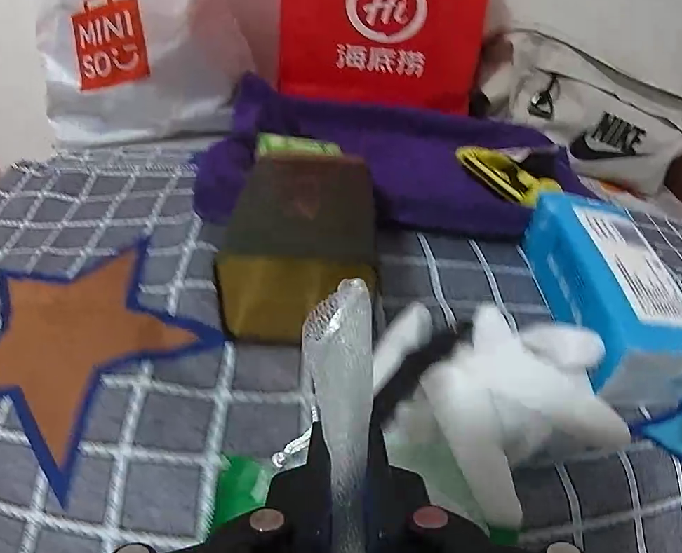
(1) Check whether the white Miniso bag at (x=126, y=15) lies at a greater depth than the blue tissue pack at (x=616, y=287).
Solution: Yes.
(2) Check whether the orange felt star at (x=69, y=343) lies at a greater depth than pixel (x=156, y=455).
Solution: Yes.
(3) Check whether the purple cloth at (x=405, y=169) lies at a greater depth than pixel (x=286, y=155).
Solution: Yes.
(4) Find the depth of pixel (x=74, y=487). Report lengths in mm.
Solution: The camera is 151 millimeters from pixel (x=74, y=487).
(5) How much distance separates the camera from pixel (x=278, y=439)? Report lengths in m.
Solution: The depth is 0.186 meters.
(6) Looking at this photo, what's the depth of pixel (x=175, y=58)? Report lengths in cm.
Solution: Looks like 35.7 centimeters.
